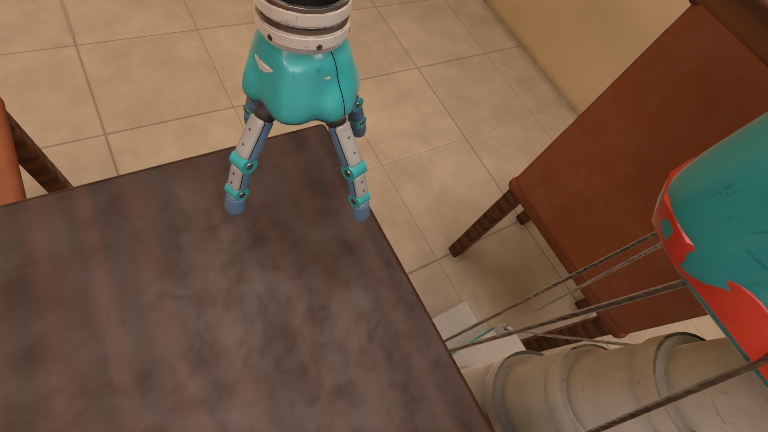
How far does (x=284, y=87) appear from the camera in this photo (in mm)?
251

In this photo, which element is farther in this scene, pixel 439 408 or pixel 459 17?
pixel 459 17

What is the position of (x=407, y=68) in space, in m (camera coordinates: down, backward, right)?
(-0.674, -1.779, 0.107)

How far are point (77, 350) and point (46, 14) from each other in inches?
66.74

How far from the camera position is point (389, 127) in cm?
159.5

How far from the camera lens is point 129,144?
128.8 cm

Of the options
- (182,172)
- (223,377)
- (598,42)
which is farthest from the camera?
(598,42)

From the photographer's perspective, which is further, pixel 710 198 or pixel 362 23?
pixel 362 23

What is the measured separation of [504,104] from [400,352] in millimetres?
1659

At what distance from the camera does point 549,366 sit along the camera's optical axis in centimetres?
58.7

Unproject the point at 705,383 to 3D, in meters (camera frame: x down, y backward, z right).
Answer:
(0.128, -0.298, 0.246)

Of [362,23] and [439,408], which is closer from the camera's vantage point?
[439,408]

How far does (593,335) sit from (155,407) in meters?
0.947

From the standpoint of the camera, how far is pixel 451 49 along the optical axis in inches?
75.49

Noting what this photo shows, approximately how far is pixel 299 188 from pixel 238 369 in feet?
0.690

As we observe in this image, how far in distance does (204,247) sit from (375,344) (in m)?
0.209

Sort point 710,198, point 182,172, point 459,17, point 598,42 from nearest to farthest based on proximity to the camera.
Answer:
point 710,198 < point 182,172 < point 598,42 < point 459,17

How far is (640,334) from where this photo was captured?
1.442 metres

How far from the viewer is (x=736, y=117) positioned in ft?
1.795

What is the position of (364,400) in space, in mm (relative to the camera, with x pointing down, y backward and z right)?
(183, -386, -19)

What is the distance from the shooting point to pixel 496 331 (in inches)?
41.02

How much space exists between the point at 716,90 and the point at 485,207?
0.988 m

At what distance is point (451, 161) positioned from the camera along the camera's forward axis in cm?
159.4
